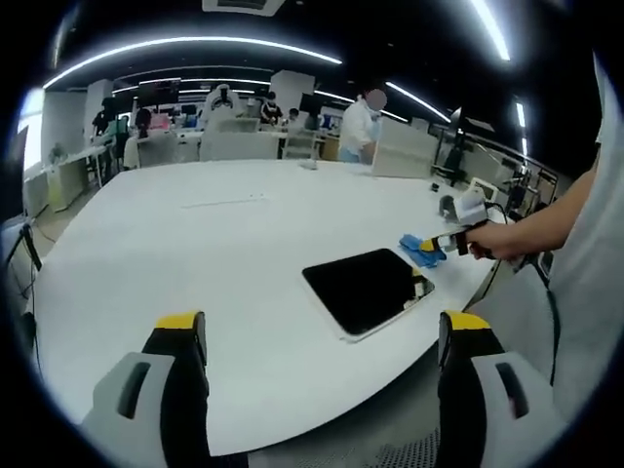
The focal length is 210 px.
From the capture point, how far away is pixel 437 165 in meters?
1.872

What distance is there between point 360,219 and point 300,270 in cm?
30.3

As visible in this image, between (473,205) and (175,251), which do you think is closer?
(473,205)

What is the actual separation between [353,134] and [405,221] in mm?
1173

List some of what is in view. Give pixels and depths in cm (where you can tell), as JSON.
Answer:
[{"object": "cloth", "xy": [418, 250], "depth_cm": 46.9}, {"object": "mirror", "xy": [366, 288]}]

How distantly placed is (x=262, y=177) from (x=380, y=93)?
138.8 cm

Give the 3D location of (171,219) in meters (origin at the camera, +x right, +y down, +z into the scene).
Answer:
(-0.408, -0.033, 0.460)

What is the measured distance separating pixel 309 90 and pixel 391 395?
270.55 inches

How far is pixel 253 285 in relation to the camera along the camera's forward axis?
330 mm

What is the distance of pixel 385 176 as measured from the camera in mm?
1256

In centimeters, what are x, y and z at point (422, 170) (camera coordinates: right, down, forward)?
(80.3, -48.3, 142.5)

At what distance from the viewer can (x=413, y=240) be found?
0.497m

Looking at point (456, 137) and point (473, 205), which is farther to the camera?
point (456, 137)

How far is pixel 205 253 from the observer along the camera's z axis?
1.227 ft

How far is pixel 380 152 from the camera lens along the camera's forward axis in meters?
1.127

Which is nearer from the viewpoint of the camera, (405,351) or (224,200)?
(405,351)

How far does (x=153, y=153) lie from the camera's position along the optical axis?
4.454 feet

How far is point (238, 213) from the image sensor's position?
0.547 metres
